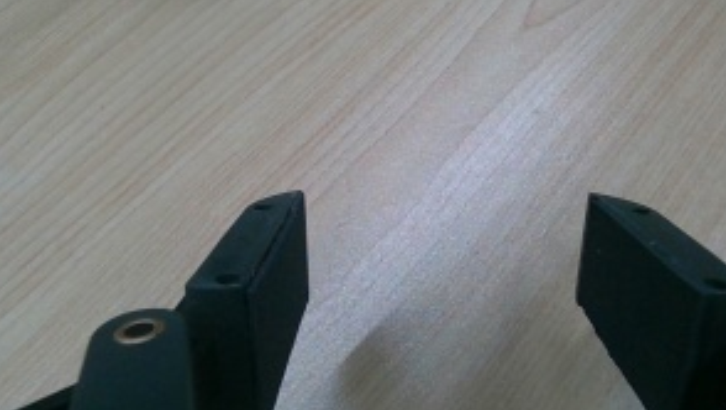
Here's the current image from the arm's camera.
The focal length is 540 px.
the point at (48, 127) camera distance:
178 millimetres.
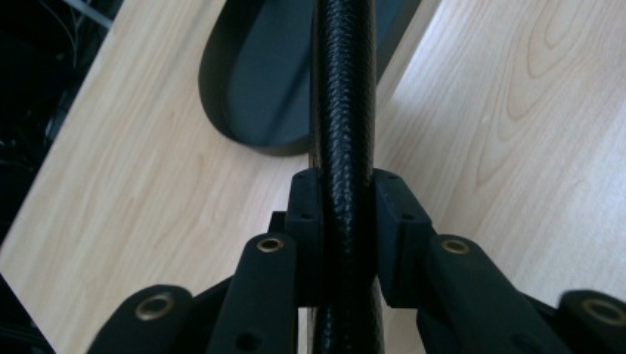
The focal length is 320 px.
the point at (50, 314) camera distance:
344 millimetres.
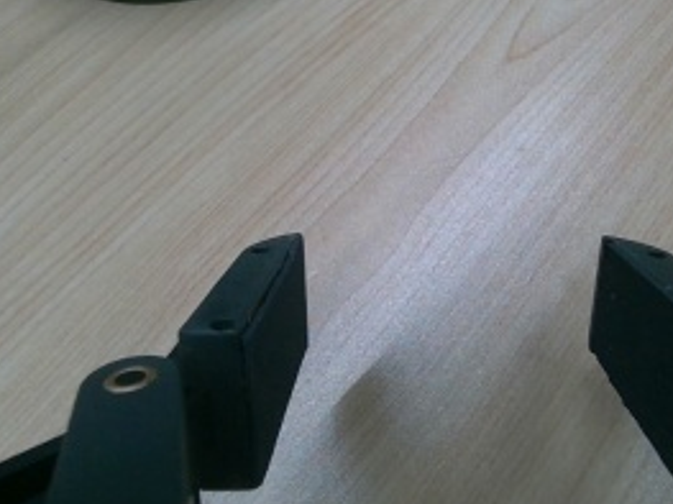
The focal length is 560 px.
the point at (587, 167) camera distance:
129 millimetres.
